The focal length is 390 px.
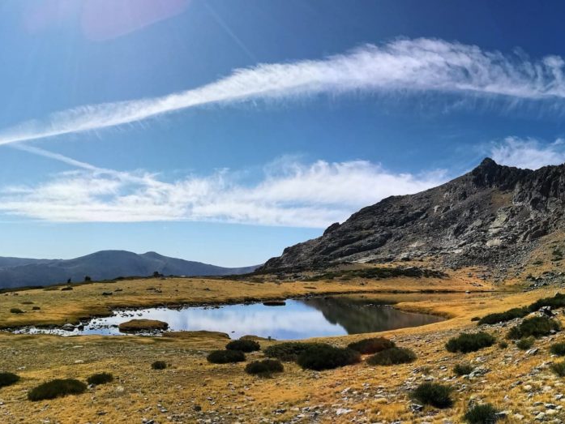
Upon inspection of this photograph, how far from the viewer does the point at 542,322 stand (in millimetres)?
21545

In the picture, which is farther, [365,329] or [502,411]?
[365,329]

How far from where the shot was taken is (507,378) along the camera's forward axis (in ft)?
51.5

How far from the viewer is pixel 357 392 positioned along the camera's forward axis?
1882 centimetres

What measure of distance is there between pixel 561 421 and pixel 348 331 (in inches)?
1983

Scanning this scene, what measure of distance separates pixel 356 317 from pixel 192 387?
5693 cm

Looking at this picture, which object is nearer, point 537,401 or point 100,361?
point 537,401

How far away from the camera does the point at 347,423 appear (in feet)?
49.9

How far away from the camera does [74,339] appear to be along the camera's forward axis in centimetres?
4262

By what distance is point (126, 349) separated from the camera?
36041 millimetres

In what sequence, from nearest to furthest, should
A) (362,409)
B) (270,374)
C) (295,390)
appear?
(362,409)
(295,390)
(270,374)

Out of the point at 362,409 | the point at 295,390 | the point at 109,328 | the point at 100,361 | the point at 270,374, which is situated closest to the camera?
the point at 362,409

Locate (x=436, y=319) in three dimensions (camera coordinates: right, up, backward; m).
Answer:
(26.18, -18.31, -64.59)

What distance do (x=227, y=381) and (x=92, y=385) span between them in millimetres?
7606

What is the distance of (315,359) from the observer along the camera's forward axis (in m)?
26.4

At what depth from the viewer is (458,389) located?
16071 millimetres

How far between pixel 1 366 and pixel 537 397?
1325 inches

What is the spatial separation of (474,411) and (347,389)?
26.2ft

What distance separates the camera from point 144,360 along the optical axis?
3063cm

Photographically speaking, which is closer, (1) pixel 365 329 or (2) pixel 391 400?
(2) pixel 391 400

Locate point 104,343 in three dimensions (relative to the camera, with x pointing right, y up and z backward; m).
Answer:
(-17.33, -12.93, -40.07)

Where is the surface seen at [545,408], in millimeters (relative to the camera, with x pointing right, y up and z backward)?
(8422, -6276, -11904)

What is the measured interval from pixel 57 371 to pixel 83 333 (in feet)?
97.0
